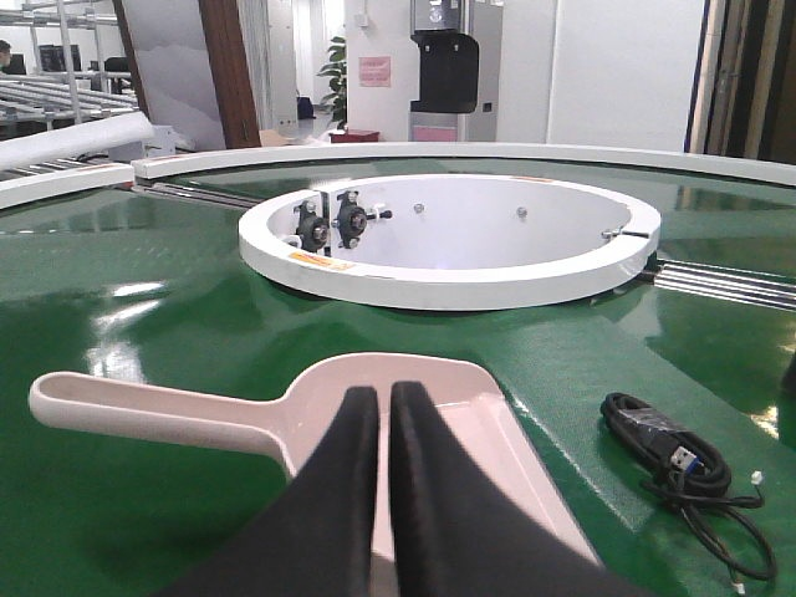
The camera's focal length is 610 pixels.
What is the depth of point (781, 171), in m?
1.293
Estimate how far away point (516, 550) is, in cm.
6.7
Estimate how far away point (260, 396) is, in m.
0.489
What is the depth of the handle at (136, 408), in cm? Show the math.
Actual span ≈ 12.2 cm
Edge pixels: (30, 392), (277, 431)
Apparent span = sqrt((277 - 30)^2 + (431 - 392)^2) = 250 px
Distance = focal length * actual span / apparent span = 610 * 12.2 / 250 = 29.8 cm
